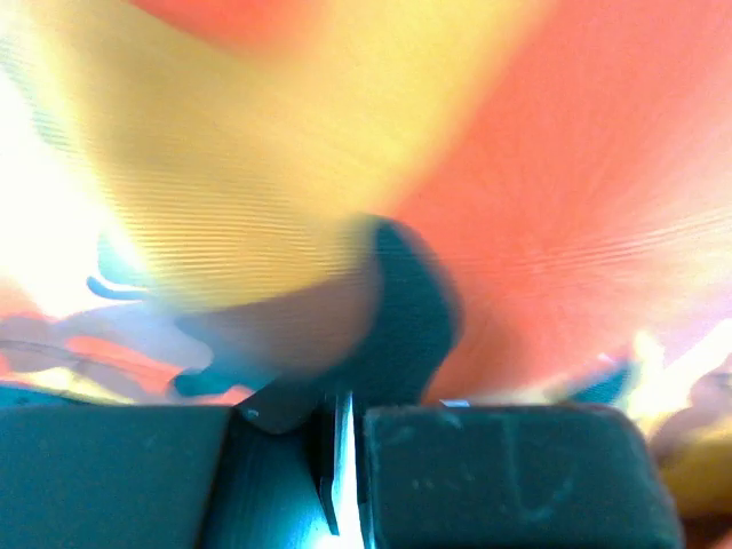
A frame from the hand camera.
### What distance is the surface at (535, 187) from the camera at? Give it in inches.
approximately 5.5 inches

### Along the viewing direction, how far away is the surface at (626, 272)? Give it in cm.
approximately 15.0 centimetres

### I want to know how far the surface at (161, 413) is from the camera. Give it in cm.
approximately 3.4 centimetres

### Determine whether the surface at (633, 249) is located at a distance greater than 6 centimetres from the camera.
yes

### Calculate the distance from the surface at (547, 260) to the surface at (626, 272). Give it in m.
approximately 0.027 metres

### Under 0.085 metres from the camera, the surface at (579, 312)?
no

